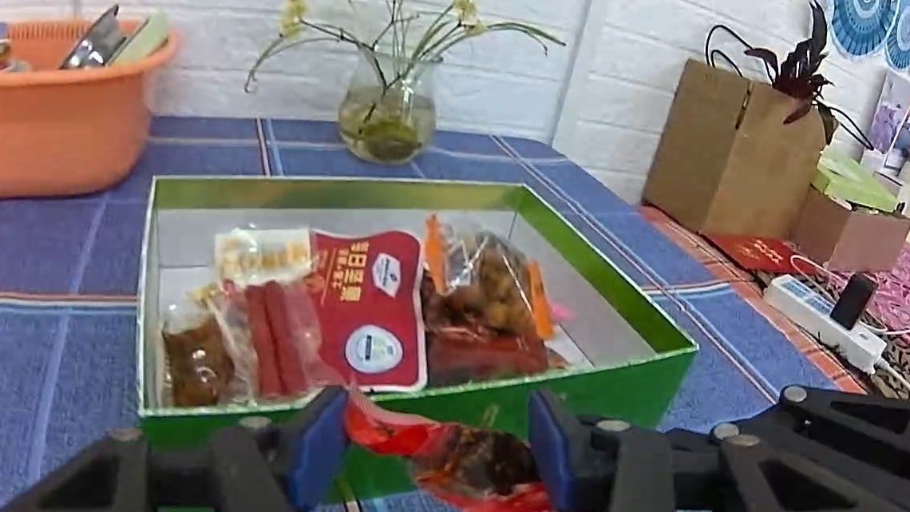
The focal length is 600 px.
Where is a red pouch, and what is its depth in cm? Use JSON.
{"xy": [373, 319], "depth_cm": 30.7}
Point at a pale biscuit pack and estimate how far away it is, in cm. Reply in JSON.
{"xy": [262, 256], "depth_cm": 31.7}
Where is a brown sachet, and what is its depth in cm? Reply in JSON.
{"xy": [198, 367], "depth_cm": 25.8}
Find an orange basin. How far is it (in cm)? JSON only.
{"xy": [10, 108], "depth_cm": 35.1}
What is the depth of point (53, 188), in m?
0.41
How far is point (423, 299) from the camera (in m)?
0.35
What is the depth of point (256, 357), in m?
0.28
